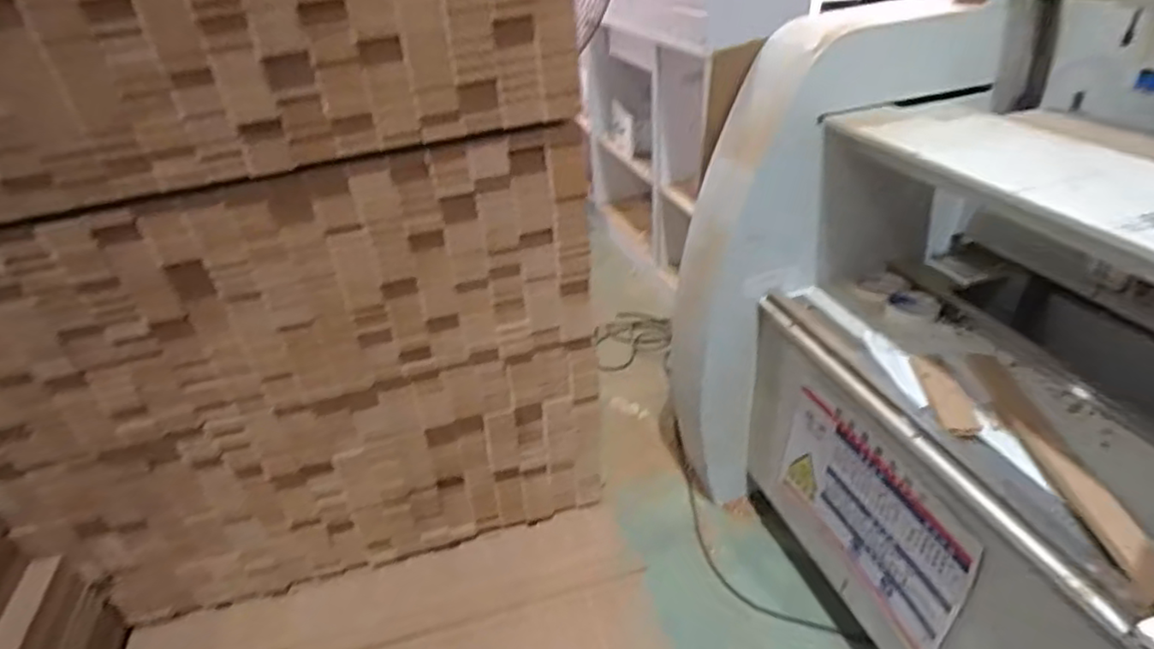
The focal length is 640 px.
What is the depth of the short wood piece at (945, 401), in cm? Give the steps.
Edge pixels: (923, 356), (971, 437)
True span ≈ 13.4 cm
Span in pixels = √((971 - 923)² + (437 - 356)²) = 94 px
Distance from the camera = focal length · true span / span in pixels = 640 · 13.4 / 94 = 91.2 cm
